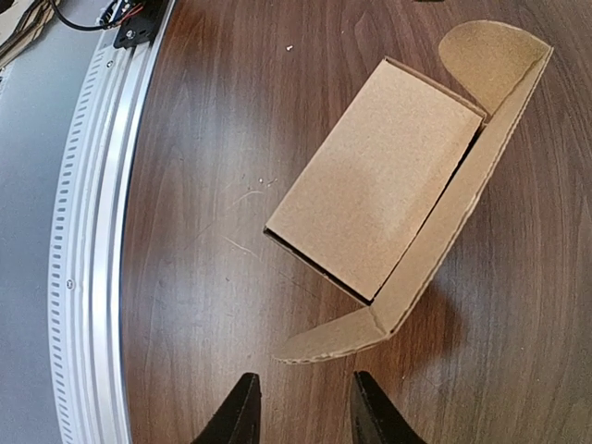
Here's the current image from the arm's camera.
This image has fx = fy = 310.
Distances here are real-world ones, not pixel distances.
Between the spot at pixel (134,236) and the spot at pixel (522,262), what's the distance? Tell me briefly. Close to 13.5 inches.
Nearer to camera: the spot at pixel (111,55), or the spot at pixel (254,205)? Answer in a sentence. That would be the spot at pixel (254,205).
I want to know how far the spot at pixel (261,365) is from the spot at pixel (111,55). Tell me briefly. Best guess: 16.2 inches.
